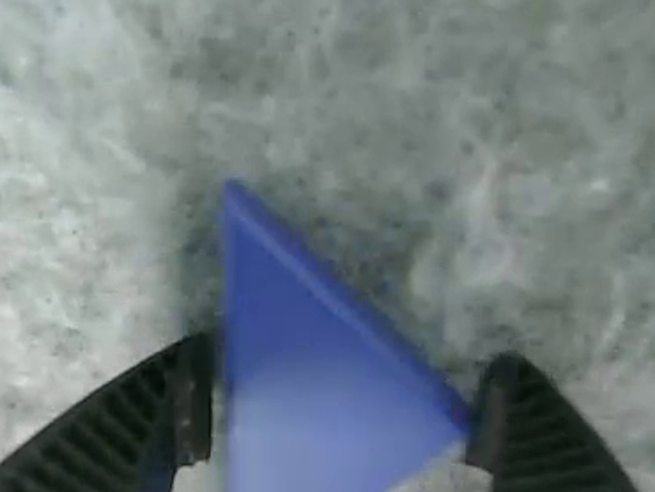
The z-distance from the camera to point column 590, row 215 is 11.2 centimetres.
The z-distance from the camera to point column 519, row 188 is 11.0 centimetres.
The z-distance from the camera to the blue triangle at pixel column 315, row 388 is 11.5 centimetres.
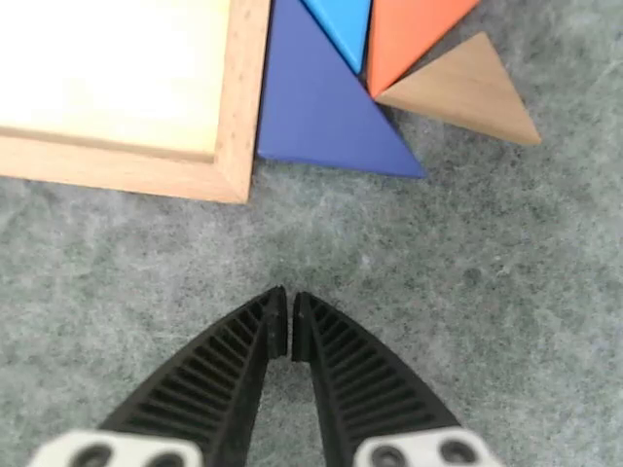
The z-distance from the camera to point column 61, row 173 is 11.0 centimetres.
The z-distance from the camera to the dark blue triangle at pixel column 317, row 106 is 12.0 centimetres.
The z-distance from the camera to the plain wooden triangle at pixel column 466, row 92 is 12.1 centimetres.
